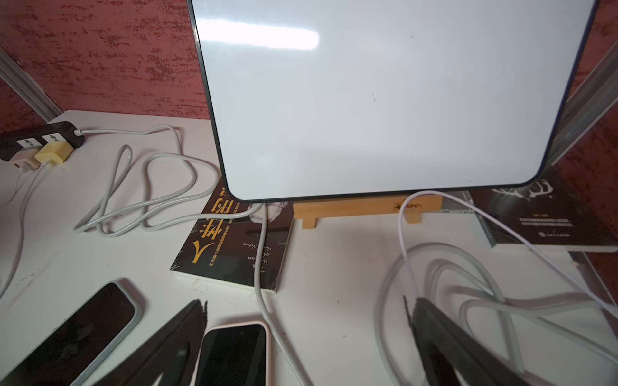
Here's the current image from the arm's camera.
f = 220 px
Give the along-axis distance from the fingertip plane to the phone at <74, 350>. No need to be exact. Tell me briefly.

Roughly 76 mm ahead of the tips.

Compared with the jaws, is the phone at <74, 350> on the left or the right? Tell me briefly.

Left, no doubt.

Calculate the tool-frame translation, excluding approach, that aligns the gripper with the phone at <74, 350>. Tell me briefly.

It's 259 mm to the left and 171 mm down.

